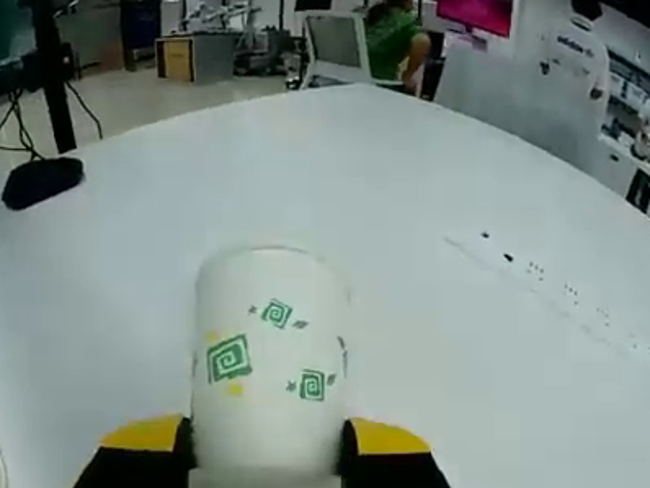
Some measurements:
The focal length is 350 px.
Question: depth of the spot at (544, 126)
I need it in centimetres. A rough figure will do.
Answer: Somewhere near 69cm.

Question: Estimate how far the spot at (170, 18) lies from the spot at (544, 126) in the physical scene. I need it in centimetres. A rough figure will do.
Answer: Straight line: 621cm.

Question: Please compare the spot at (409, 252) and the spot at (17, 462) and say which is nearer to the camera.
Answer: It's the spot at (17, 462).

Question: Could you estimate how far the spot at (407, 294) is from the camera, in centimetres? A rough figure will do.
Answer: Approximately 23cm.

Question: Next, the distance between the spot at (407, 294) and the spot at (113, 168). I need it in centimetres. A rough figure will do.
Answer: 34cm or so.

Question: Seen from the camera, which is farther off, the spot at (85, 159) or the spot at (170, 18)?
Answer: I'd go with the spot at (170, 18).

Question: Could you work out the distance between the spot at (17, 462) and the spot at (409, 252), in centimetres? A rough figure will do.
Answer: About 30cm.

